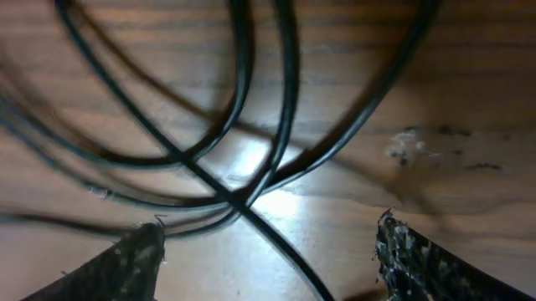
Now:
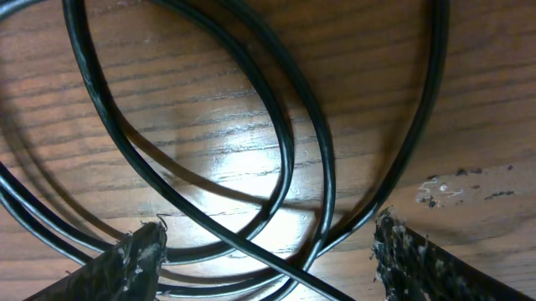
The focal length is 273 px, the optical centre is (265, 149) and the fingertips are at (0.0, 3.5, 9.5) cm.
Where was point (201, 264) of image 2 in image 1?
[148, 176]
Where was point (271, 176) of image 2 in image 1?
[227, 90]
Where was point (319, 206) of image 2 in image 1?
[275, 134]
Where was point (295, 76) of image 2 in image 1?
out of view
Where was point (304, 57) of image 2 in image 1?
out of view
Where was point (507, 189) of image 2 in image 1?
[495, 162]
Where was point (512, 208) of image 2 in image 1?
[494, 186]
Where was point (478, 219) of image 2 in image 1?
[452, 190]
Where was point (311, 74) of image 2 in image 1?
out of view
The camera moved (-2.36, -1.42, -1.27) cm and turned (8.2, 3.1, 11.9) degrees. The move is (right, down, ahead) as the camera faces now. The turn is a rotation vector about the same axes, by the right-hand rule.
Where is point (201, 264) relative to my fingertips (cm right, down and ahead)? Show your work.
Same point in image 1: (148, 176)
Lens distortion: small
Without the rotation = (148, 176) rotated by (-8.2, -3.1, -11.9) degrees = (139, 244)
Shift in x = 139 - 201 = -62 px
Pixels from centre = 139 - 265 = -126 px
Depth = (focal length × move right - pixels from centre × move ahead) / shift = (273 × (-2.36) - (-126) × (-1.27)) / (-62) = (-644.28 - 160.02) / (-62) = -804.3 / (-62) = 13.0 cm
Right of the camera = (x - centre x) × depth / focal length = (201 - 265) × 13.0 / 273 = -3.0 cm
Down from the camera = (y - centre y) × depth / focal length = (264 - 149) × 13.0 / 273 = 5.5 cm
Offset = (right, down, depth) - fingertips = (-3.0, 5.5, 13.0) - (0.0, 3.5, 9.5) = (-3.0, 2.0, 3.5) cm
Between the fingers? no
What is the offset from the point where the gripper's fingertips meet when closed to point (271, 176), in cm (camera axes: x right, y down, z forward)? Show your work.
Same point in image 1: (227, 90)
Lens distortion: small
Without the rotation = (227, 90) rotated by (-8.2, -3.1, -11.9) degrees = (205, 140)
Shift in x = 205 - 271 = -66 px
Pixels from centre = 205 - 265 = -60 px
Depth = (focal length × move right - pixels from centre × move ahead) / shift = (273 × (-2.36) - (-60) × (-1.27)) / (-66) = (-644.28 - 76.2) / (-66) = -720.48 / (-66) = 10.9 cm
Right of the camera = (x - centre x) × depth / focal length = (271 - 265) × 10.9 / 273 = 0.2 cm
Down from the camera = (y - centre y) × depth / focal length = (176 - 149) × 10.9 / 273 = 1.1 cm
Offset = (right, down, depth) - fingertips = (0.2, 1.1, 10.9) - (0.0, 3.5, 9.5) = (0.2, -2.4, 1.4) cm
Between the fingers? no
